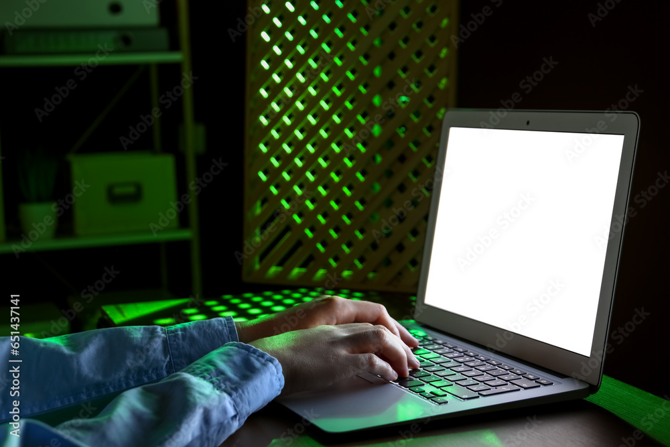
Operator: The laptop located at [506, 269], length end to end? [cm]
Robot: 36 centimetres
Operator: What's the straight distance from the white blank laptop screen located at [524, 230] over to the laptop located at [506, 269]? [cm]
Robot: 5 centimetres
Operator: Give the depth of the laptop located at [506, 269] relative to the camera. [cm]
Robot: 106 centimetres
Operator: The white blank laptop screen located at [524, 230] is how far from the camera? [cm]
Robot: 105 centimetres
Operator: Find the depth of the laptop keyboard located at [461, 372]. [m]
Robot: 0.97 metres
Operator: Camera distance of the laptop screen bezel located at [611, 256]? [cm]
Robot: 95 centimetres
